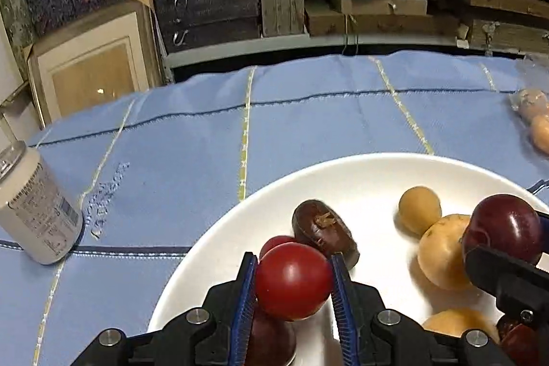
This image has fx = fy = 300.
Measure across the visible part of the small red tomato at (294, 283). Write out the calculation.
Real span: about 3.0 cm
Edges: (294, 242), (294, 320)
Apparent span = 320 - 242 = 78 px
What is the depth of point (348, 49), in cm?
104.3
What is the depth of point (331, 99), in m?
0.297
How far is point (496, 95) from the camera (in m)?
0.293
